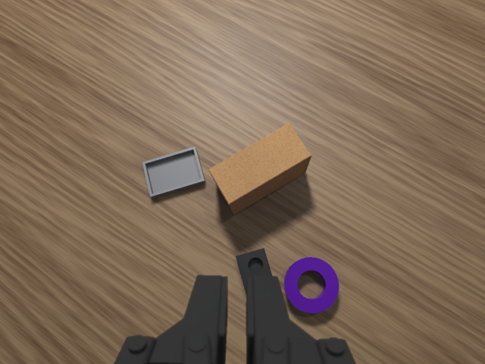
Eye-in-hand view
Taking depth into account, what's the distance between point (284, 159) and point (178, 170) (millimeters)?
150
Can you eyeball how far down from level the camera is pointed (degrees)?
75
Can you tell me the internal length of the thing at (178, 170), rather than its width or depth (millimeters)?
66
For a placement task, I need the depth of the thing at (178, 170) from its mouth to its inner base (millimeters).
8
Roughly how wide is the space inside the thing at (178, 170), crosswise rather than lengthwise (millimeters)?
42
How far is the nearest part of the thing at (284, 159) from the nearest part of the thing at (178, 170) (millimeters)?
14
